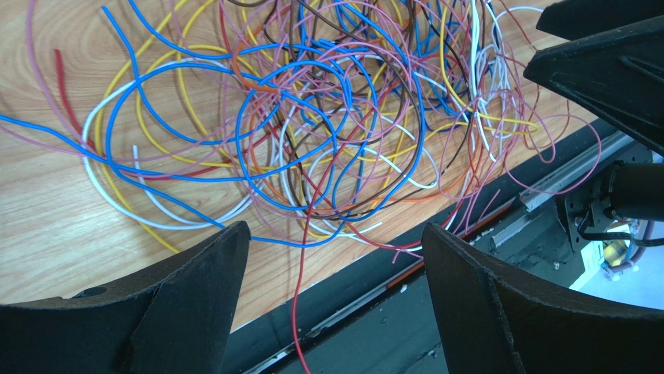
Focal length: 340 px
Query: How far back from the lens is the surface at (375, 36)? Tell me briefly.
Result: Depth: 22.3 cm.
Query: please estimate depth for the surface at (558, 87)
Tell me briefly.
Result: 16.1 cm from the camera.
Query: Find the distance between the surface at (605, 255) and the camera. Answer in a sentence.
Result: The surface at (605, 255) sits about 39.6 cm away.
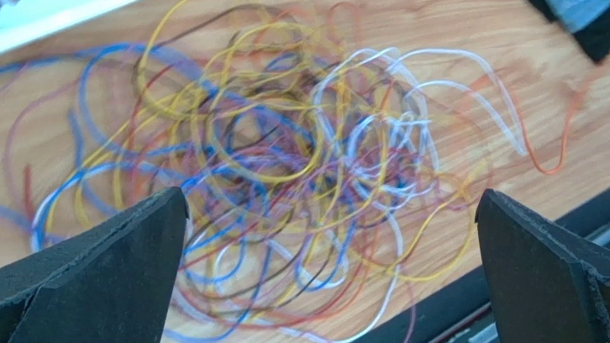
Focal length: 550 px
Query: How far back from the lens is the surface at (123, 259)? Tell me briefly.
Result: Depth: 10.8 cm.
Query: please estimate depth for the surface at (165, 121)
Tell me briefly.
Result: 38.5 cm from the camera.
Query: Find the distance between the surface at (601, 18) and the camera. Answer in a sentence.
Result: The surface at (601, 18) sits about 65.0 cm away.
